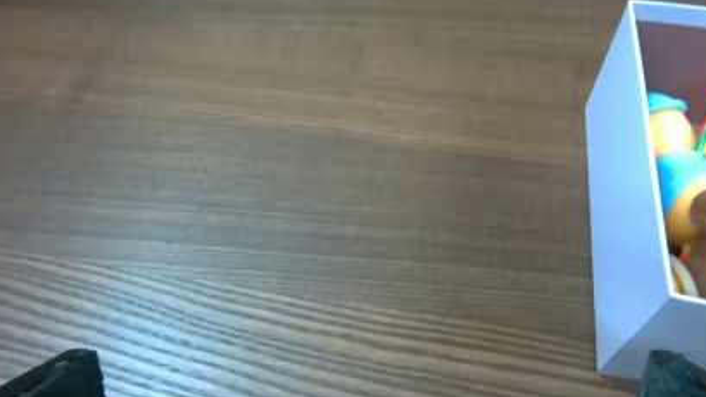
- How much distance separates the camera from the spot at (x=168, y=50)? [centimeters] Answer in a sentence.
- The distance between the lens and the spot at (x=168, y=50) is 44 cm.
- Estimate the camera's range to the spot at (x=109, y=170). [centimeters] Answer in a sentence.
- The estimated depth of the spot at (x=109, y=170) from the camera is 38 cm.
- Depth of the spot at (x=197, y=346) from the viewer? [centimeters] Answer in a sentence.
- The distance from the camera to the spot at (x=197, y=346) is 30 cm.
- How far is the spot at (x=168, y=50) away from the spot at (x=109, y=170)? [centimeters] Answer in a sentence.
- The distance separating the spot at (x=168, y=50) and the spot at (x=109, y=170) is roughly 12 cm.
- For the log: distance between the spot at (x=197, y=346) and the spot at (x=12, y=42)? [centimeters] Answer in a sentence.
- The segment joining the spot at (x=197, y=346) and the spot at (x=12, y=42) has a length of 32 cm.
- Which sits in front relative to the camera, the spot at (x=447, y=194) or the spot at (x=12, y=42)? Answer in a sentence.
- In the comparison between the spot at (x=447, y=194) and the spot at (x=12, y=42), the closer to the camera is the spot at (x=447, y=194).
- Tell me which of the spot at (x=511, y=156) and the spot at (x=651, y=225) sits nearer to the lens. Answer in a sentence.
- Weighing the spot at (x=511, y=156) against the spot at (x=651, y=225) for camera distance, the nearer is the spot at (x=651, y=225).
